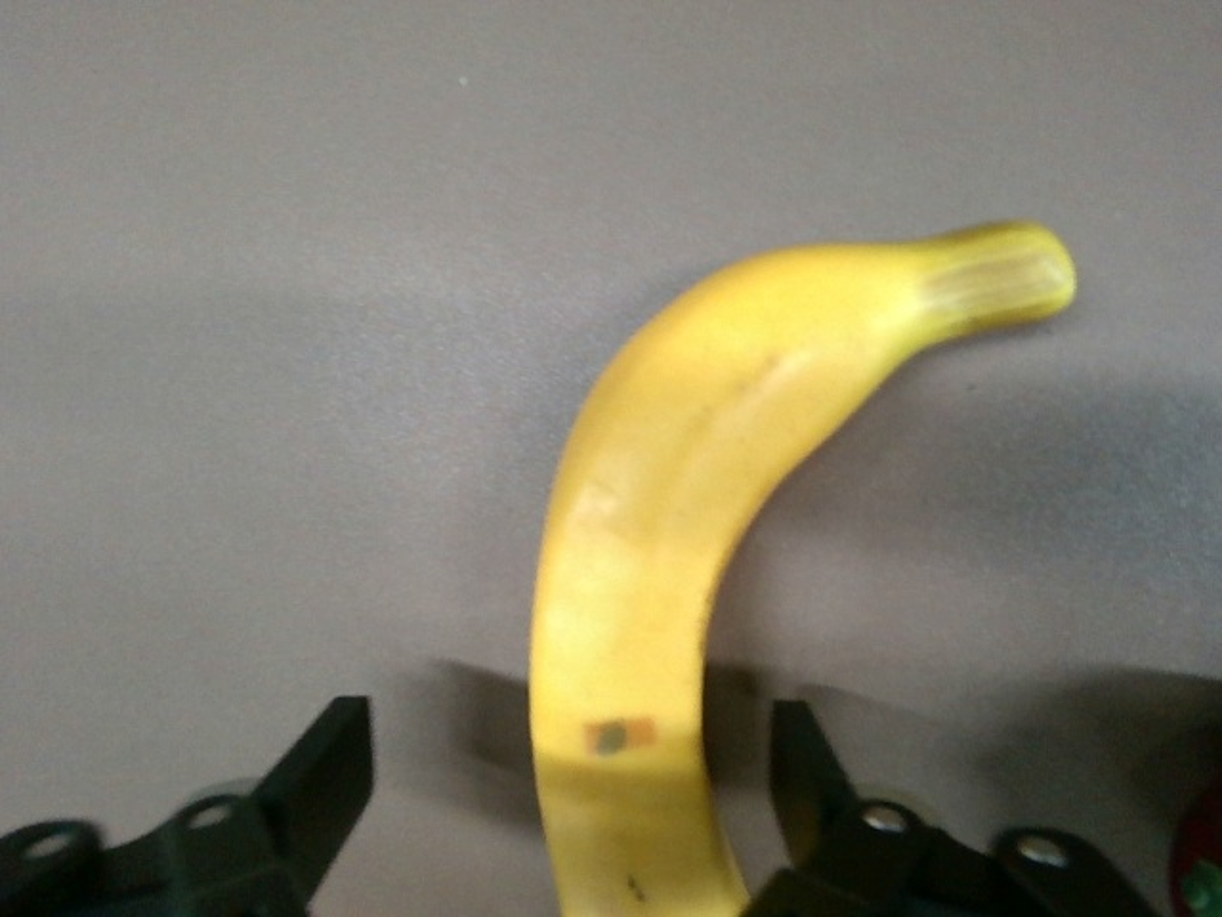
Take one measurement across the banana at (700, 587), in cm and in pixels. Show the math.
Real size ≈ 12.4 cm
Edge pixels: (552, 862), (885, 245)
Apparent size = √((885 − 552)² + (862 − 245)²) = 701 px
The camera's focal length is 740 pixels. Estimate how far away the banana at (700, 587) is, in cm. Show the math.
Distance = focal length × real size / apparent size = 740 × 12.4 / 701 = 13.1 cm
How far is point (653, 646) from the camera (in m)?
0.125
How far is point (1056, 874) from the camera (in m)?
0.094
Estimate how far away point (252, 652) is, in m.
0.183
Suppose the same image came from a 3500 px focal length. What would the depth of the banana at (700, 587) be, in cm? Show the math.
Distance = focal length × real size / apparent size = 3500 × 12.4 / 701 = 61.9 cm
